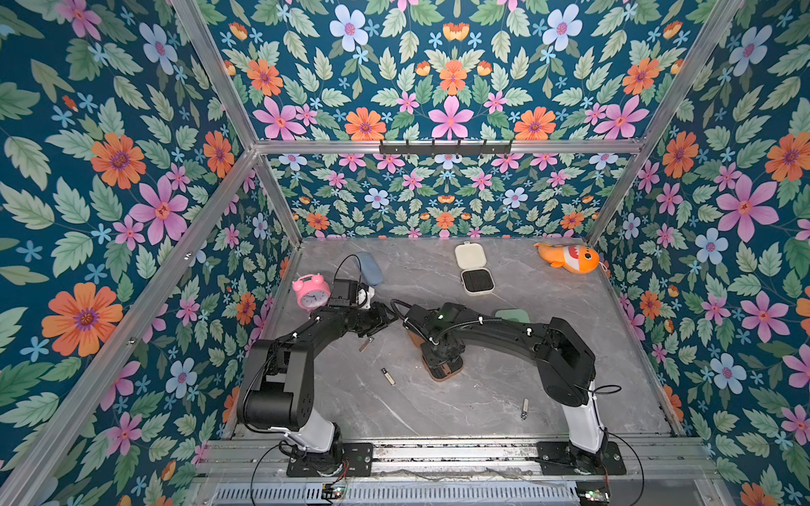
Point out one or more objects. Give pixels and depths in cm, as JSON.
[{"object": "black hook rail", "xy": [458, 149], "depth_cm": 93.6}, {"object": "small cream nail clipper", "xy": [392, 381], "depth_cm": 87.5}, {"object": "aluminium front rail", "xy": [214, 459], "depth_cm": 76.6}, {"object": "orange clownfish plush toy", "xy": [575, 259], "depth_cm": 106.0}, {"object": "cream clipper case", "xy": [477, 279], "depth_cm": 109.8}]
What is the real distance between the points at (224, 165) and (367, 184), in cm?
41.4
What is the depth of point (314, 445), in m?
0.598
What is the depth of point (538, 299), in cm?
105.6
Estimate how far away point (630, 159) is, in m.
0.994
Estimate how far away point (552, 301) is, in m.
1.056
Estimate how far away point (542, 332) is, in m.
0.530
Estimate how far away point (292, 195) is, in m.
1.107
